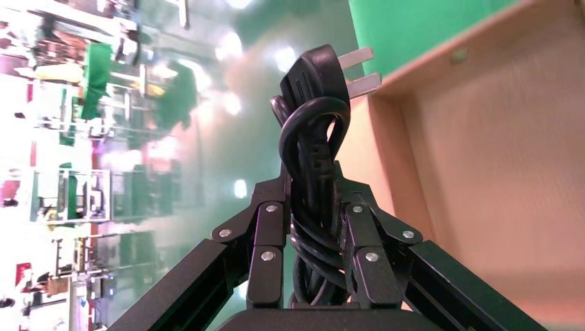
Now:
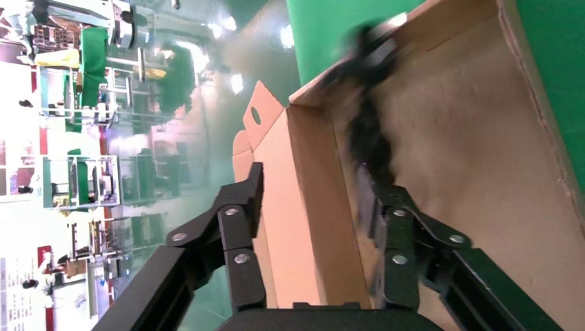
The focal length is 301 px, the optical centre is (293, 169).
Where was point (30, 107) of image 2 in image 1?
[24, 119]
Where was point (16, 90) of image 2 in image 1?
[11, 102]
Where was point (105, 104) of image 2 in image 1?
[101, 119]
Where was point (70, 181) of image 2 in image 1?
[59, 194]
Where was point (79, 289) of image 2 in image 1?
[58, 311]
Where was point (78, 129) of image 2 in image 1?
[71, 143]
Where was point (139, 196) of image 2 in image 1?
[130, 212]
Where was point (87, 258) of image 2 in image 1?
[70, 277]
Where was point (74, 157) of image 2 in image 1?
[65, 170]
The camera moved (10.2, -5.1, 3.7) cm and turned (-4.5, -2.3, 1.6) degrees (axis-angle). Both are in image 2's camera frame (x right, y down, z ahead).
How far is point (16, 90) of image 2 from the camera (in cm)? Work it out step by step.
Match in image 1: (11, 102)
Lens distortion: small
With the camera's turn undone = (11, 102) rotated by (4.5, 2.3, -1.6) degrees = (26, 87)
Disparity in x = 26 − 16 = 10 px
Pixels from centre = 26 − 293 = -267 px
Depth = (focal length × move right − pixels from centre × move ahead) ÷ disparity = (301 × 10.2 − (-267) × 3.7) ÷ 10 = (3070.2 − (-987.9)) ÷ 10 = 4058.1 ÷ 10 = 405.8 cm
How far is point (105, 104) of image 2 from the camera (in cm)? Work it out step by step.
Match in image 1: (101, 119)
Lens distortion: small
With the camera's turn undone = (101, 119) rotated by (4.5, 2.3, -1.6) degrees = (113, 101)
Disparity in x = 113 − 105 = 8 px, too small to triangulate
Depth ≈ 461.2 cm
